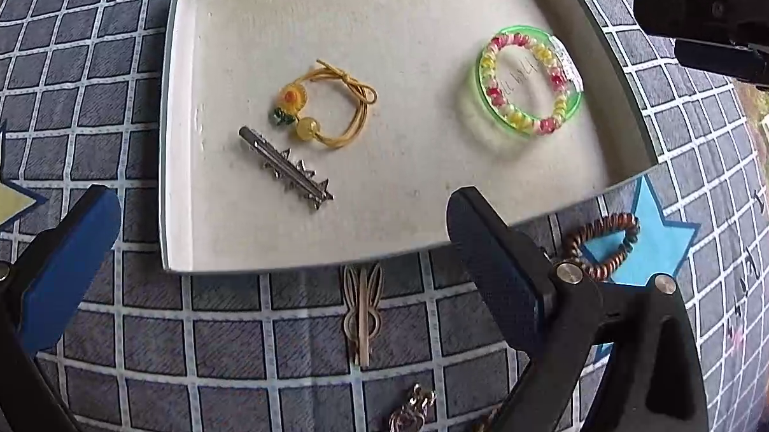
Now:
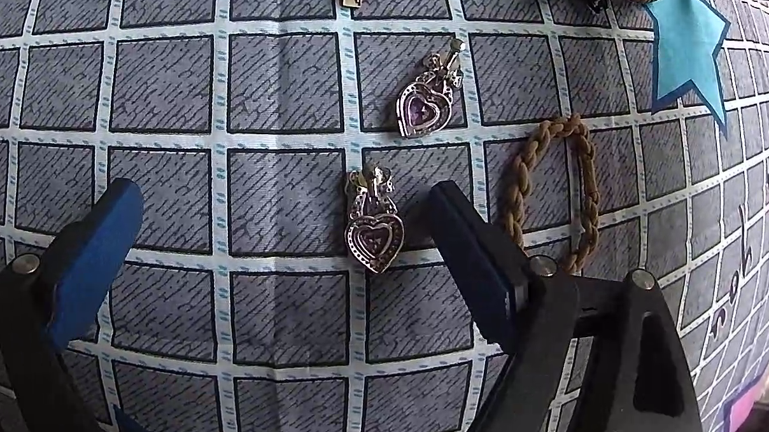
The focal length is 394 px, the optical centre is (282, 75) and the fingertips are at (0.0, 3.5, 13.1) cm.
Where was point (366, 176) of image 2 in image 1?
out of view
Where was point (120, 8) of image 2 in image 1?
[194, 363]
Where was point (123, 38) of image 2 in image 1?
[202, 384]
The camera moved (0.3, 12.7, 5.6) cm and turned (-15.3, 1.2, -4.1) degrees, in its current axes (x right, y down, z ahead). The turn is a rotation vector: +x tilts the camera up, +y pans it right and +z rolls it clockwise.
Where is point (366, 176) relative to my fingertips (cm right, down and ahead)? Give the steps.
In image 1: out of view, so can't triangulate
Depth ≈ 11.5 cm
Right of the camera ≈ 2.5 cm
Down from the camera ≈ 3.1 cm
Offset = (right, down, depth) - fingertips = (2.5, 3.1, 11.5) - (0.0, 3.5, 13.1) = (2.5, -0.4, -1.6) cm
Between the fingers? maybe
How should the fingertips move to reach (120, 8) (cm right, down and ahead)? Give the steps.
In image 1: (194, 363)
Lens distortion: too large to triangulate
Depth ≈ 14.2 cm
Right of the camera ≈ -6.3 cm
Down from the camera ≈ -2.6 cm
Offset = (right, down, depth) - fingertips = (-6.3, -2.6, 14.2) - (0.0, 3.5, 13.1) = (-6.3, -6.1, 1.1) cm
Between the fingers? no
